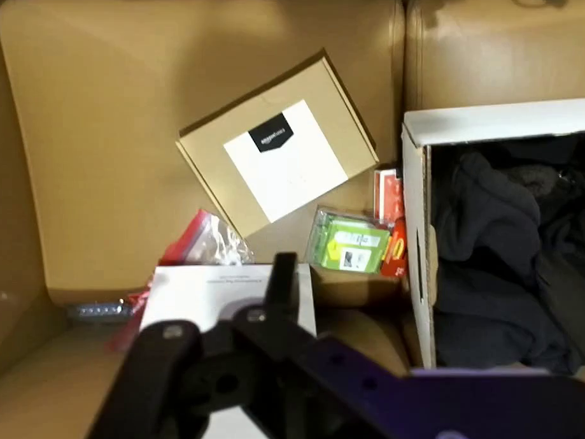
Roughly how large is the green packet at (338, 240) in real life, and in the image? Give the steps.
Real size ~ 11.8 cm
Endpoints: (310, 235), (386, 250)
Apparent size = sqrt((386 - 310)**2 + (250 - 235)**2) = 77 px
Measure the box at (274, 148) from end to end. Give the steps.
Real size ~ 23.3 cm
Endpoints: (205, 188), (353, 105)
Apparent size = sqrt((353 - 205)**2 + (188 - 105)**2) = 170 px
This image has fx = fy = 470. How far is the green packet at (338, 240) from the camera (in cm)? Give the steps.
Depth = focal length * real size / apparent size = 470 * 11.8 / 77 = 72.0 cm
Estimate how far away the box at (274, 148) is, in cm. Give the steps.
Depth = focal length * real size / apparent size = 470 * 23.3 / 170 = 64.4 cm
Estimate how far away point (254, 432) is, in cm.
50.9
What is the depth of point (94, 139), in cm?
66.4
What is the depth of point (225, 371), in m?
0.112
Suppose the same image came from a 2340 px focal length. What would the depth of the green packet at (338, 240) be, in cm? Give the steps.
Depth = focal length * real size / apparent size = 2340 * 11.8 / 77 = 358.6 cm
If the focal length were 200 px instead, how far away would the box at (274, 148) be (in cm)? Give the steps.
Depth = focal length * real size / apparent size = 200 * 23.3 / 170 = 27.4 cm
